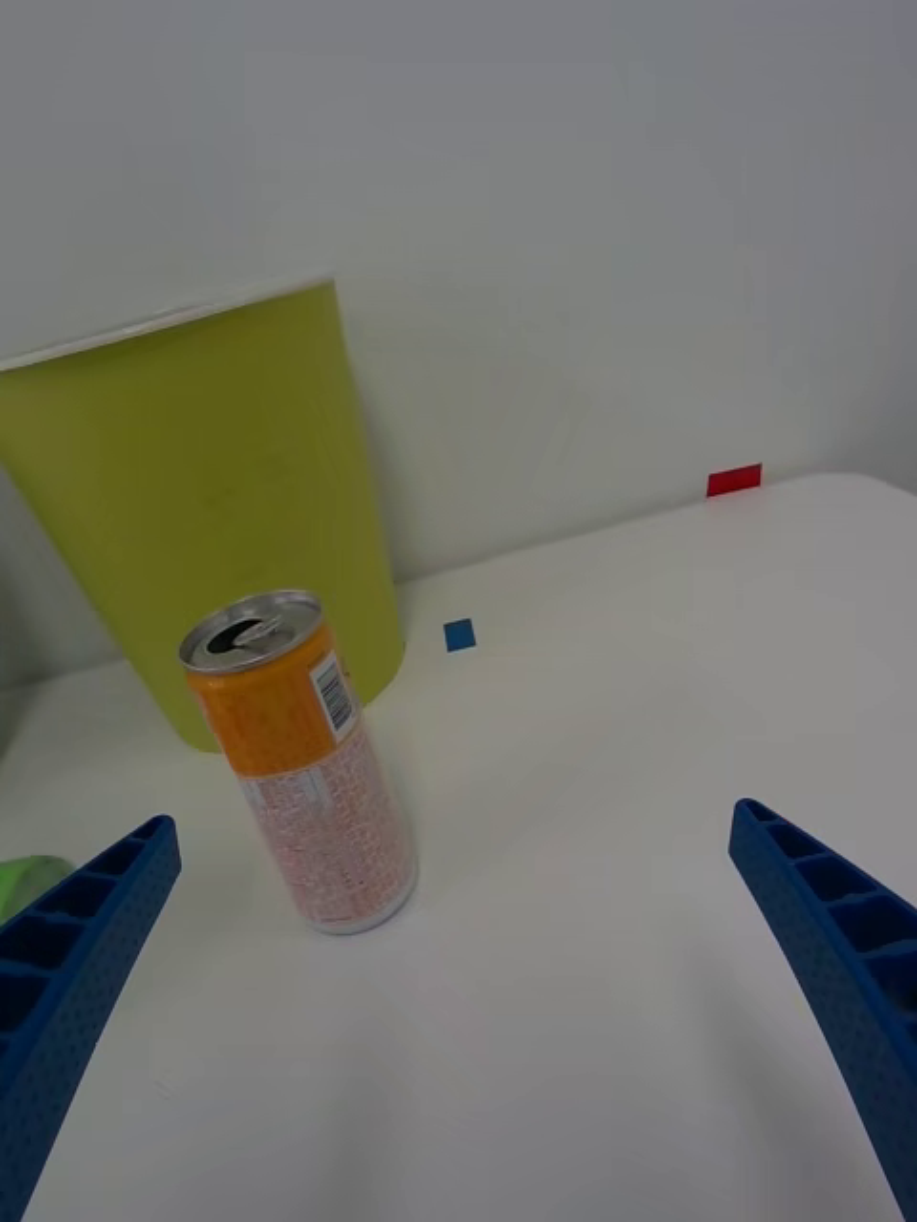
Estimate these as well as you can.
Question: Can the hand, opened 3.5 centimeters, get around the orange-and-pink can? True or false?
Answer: False.

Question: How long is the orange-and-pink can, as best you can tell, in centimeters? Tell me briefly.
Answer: It's 13.9 centimeters long.

